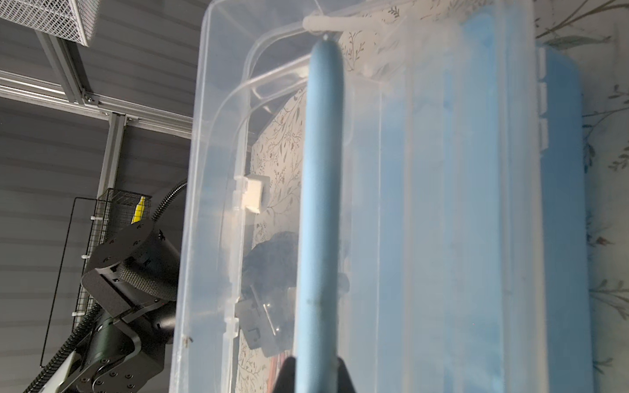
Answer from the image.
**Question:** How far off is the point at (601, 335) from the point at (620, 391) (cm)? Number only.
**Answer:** 2.6

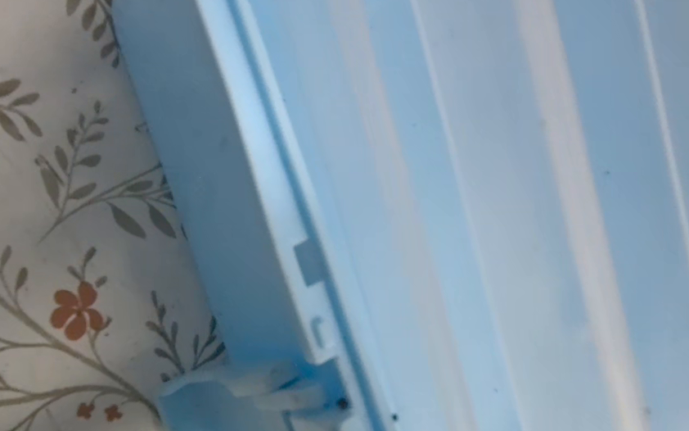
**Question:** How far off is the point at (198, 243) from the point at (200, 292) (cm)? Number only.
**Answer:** 1.4

